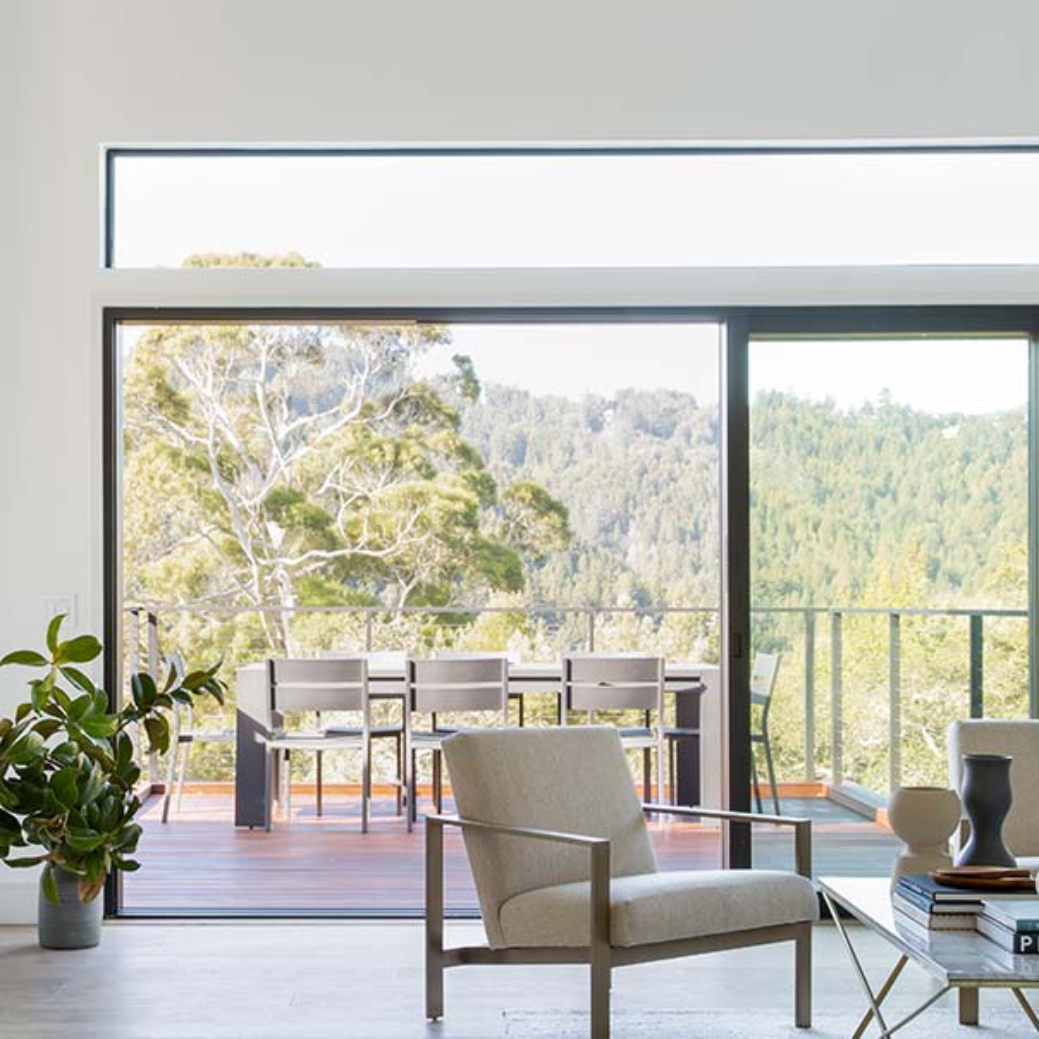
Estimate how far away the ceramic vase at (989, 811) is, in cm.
466.0
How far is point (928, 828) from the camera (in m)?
4.758
